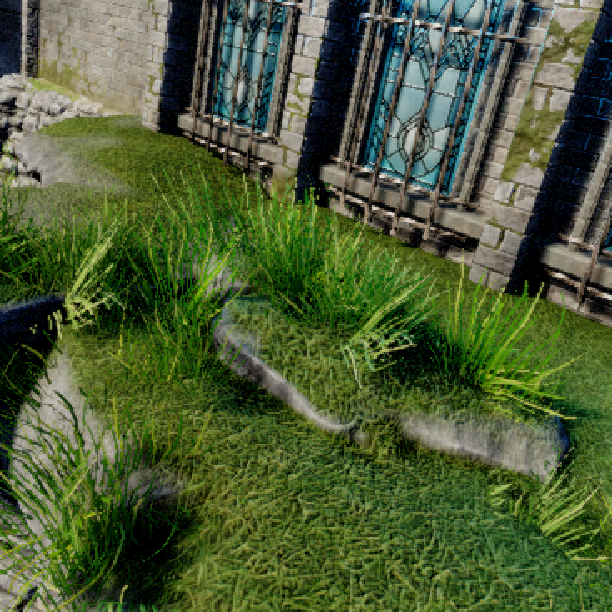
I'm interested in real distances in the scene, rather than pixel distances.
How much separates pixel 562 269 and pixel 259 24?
5.31 meters

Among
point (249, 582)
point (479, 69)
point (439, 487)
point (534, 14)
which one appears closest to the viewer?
point (249, 582)

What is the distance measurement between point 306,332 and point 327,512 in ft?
4.32

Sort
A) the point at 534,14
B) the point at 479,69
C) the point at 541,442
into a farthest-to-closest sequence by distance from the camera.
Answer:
the point at 479,69, the point at 534,14, the point at 541,442

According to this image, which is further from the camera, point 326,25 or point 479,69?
point 326,25

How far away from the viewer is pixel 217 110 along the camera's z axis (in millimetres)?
8233

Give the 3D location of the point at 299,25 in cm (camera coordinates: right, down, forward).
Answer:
(-9, -357, 632)

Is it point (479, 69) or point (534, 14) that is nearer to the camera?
point (534, 14)

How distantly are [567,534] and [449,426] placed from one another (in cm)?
84

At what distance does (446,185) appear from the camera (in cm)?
632

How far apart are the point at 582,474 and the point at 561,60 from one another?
3.59 meters

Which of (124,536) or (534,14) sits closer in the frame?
(124,536)

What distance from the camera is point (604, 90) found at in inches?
196

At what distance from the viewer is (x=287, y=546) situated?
2.77 m

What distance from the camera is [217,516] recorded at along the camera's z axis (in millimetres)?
2903

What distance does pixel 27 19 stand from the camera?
34.4 feet

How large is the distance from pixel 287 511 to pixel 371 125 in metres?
5.15

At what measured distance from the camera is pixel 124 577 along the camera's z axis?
2.81 m

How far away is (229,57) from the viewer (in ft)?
25.6

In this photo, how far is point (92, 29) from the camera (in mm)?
9517

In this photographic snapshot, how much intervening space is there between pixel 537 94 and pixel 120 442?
4.71m

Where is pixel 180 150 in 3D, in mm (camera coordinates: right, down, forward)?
(-1914, -2394, 7871)

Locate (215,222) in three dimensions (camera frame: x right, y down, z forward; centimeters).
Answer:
(-78, -75, 457)
